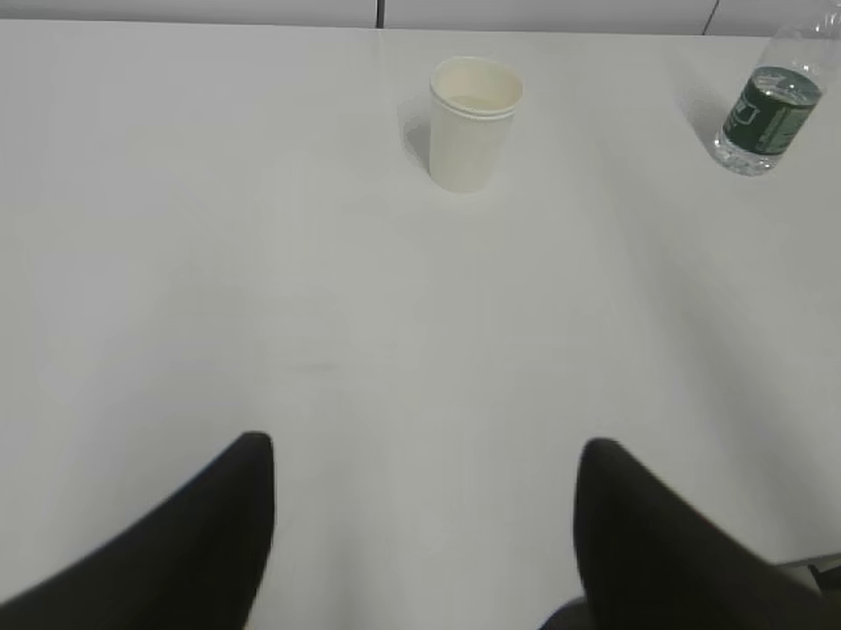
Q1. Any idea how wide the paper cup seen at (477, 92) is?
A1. 0.058 metres

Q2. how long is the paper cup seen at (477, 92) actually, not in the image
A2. 0.100 metres

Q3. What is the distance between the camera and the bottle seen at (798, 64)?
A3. 0.500 metres

